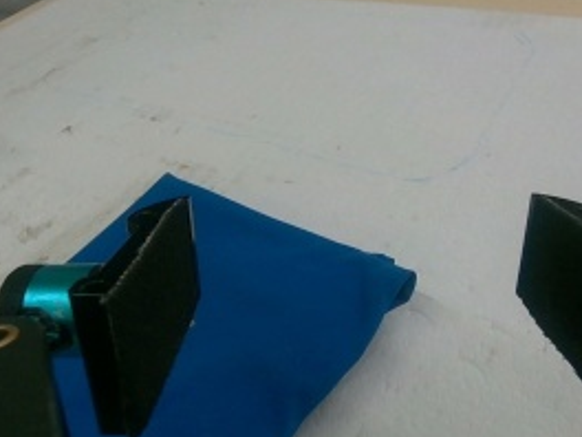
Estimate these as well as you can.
Query: i need the depth for pixel (580,76)
I need it in m.
Result: It's 0.290 m away.
Query: Where along the depth axis is pixel (510,98), counting from the camera? I need it in m.
Result: Pixel (510,98) sits about 0.291 m away.
Query: Pixel (45,124) farther than pixel (536,73) by? I need it in m.
Result: That's about 0.099 m.
Query: Say how much deeper pixel (151,73) sits than pixel (521,336). I need it in m.
Result: The gap is 0.239 m.
Query: Need depth of pixel (120,241) from the camera. I need it in m.
Result: 0.272 m.
